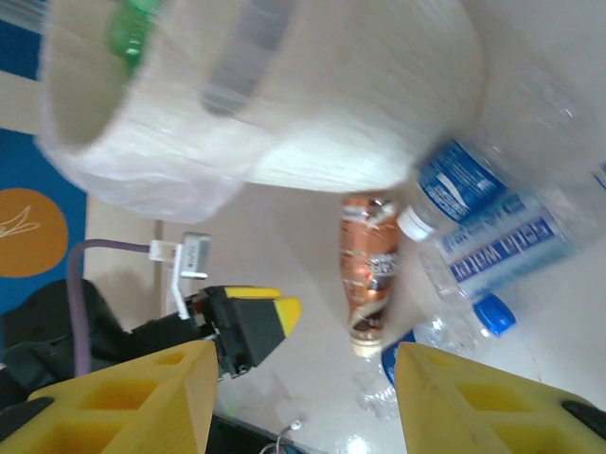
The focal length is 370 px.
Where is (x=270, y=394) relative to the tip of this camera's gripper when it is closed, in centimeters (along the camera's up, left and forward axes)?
(-19.9, 4.4, 41.9)

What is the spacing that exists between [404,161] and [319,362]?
0.270 metres

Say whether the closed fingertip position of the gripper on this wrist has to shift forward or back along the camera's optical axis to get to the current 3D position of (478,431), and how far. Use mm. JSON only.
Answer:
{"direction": "back", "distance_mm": 38}

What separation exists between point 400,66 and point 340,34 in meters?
0.065

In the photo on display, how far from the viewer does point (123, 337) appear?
11.74 inches

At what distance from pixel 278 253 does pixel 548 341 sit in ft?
1.079

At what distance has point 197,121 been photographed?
0.175m

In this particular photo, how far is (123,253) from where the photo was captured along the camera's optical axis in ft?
2.597

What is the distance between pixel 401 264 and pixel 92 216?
2.124 ft

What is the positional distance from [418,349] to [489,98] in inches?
12.86

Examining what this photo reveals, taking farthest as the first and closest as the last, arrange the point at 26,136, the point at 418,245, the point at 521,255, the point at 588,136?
the point at 26,136 > the point at 418,245 > the point at 588,136 > the point at 521,255

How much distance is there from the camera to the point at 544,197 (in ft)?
0.843

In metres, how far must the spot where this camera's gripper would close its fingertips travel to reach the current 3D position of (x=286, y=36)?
0.141

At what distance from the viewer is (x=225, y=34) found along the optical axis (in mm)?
150

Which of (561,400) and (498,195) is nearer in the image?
(561,400)

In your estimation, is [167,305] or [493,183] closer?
[493,183]

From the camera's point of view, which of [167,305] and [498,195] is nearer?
[498,195]

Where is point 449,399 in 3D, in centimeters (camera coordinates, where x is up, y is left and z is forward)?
(-3.0, -2.6, 6.4)

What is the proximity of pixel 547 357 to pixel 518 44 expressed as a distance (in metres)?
0.267

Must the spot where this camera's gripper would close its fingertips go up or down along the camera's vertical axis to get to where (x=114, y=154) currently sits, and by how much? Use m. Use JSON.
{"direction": "up", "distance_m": 0.070}

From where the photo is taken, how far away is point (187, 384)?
7.2 centimetres

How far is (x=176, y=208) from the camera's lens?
236mm

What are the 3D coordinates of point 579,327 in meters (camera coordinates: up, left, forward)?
(-0.077, -0.212, 0.281)

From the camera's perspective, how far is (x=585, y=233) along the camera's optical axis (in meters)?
0.283

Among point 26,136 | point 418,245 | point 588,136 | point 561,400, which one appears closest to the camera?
point 561,400

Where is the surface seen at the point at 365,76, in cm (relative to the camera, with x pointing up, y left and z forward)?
(8.9, -3.8, 21.9)

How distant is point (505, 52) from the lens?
333mm
